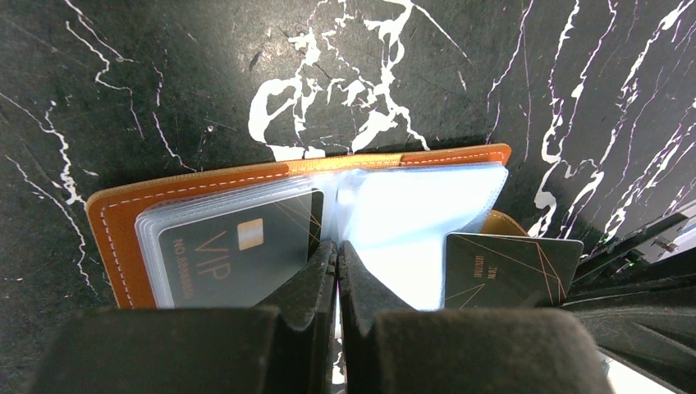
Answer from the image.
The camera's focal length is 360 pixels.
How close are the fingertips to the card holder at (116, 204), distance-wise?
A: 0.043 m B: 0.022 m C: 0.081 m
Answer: C
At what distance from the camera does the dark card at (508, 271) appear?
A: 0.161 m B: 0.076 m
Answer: A
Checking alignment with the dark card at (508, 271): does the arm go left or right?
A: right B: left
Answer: A
